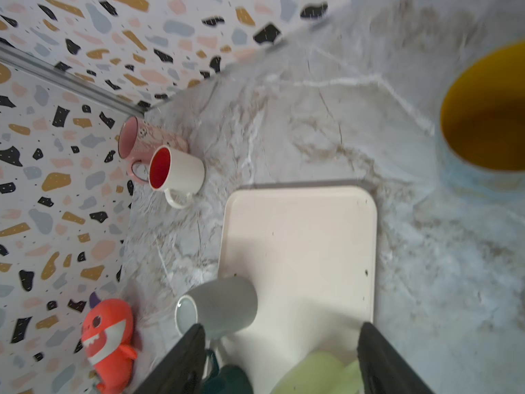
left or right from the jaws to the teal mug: left
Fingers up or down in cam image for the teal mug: down
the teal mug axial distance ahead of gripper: 12.0 cm
